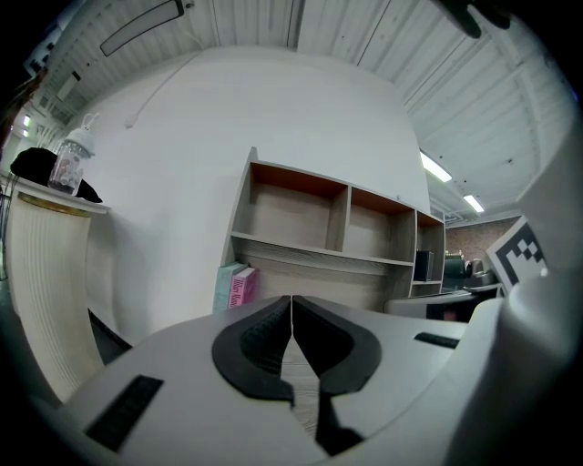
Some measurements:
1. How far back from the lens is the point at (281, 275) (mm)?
I'd say 458mm.
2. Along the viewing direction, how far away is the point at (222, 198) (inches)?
Its depth is about 18.4in.
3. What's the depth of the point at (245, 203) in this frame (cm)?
The point at (245, 203) sits about 41.0cm away.
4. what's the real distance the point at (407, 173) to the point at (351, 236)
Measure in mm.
Straight line: 560mm.
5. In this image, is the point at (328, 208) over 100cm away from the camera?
no
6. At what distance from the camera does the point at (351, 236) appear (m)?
Close to 0.504m.
